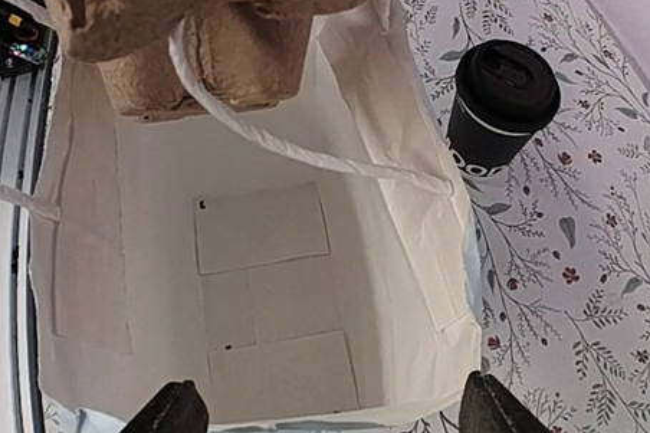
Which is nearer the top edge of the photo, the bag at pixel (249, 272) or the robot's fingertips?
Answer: The bag at pixel (249, 272).
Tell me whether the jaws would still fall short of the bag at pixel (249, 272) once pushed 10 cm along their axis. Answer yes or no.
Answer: Yes.
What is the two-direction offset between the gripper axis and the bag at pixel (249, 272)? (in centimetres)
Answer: Left by 6 cm and down by 17 cm.
